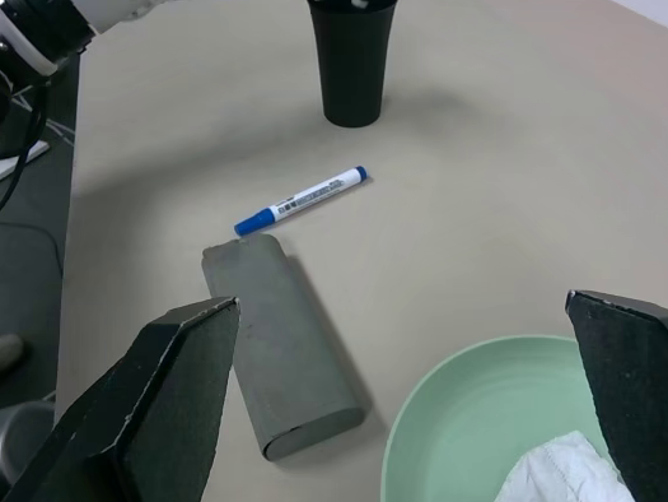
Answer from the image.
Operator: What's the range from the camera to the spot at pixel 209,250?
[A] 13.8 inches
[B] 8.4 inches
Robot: [A]
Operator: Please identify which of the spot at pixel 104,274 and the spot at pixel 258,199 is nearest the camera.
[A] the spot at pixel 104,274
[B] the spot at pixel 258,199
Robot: [A]
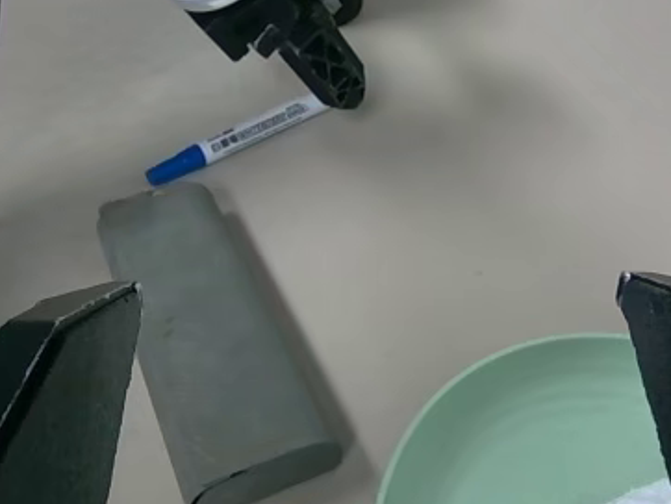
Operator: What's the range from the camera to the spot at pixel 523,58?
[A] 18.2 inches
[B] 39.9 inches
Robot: [A]
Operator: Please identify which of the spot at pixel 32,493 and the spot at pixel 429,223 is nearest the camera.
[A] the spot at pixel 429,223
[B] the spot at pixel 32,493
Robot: [B]
